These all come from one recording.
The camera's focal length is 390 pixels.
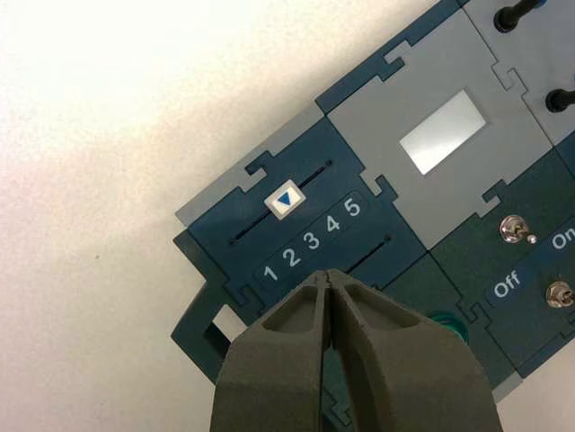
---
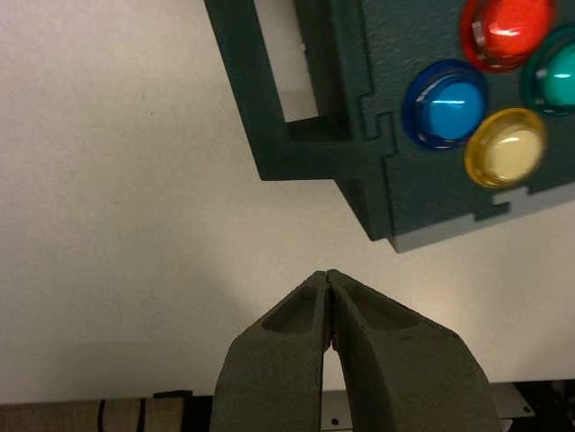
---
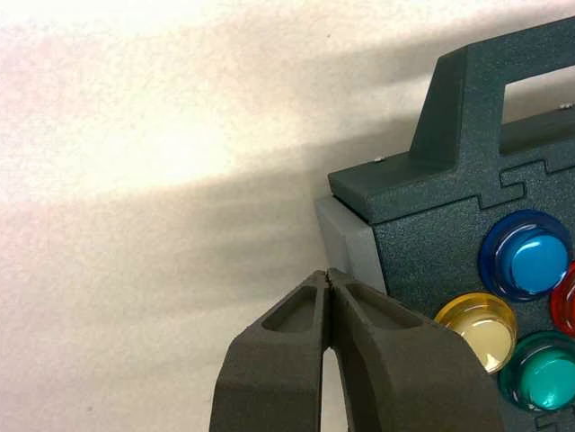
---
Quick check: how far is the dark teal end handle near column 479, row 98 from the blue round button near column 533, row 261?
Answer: 5.4 cm
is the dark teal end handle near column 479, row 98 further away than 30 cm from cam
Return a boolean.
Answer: false
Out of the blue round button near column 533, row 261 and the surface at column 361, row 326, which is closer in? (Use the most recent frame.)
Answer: the surface at column 361, row 326
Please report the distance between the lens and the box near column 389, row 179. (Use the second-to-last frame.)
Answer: 15.3 cm
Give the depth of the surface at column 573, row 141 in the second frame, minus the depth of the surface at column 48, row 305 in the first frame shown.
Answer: -14.4 cm
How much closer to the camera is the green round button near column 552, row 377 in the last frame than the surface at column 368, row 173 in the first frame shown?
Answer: 9.3 cm
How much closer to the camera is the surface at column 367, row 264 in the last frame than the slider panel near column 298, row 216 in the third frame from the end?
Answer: 9.4 cm
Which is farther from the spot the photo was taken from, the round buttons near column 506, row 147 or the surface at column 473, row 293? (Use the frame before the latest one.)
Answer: the surface at column 473, row 293
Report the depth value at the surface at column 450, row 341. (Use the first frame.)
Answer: 8.1 cm
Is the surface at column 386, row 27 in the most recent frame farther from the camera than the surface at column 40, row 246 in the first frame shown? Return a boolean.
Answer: false
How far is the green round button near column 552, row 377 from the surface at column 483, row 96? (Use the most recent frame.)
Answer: 9.9 cm
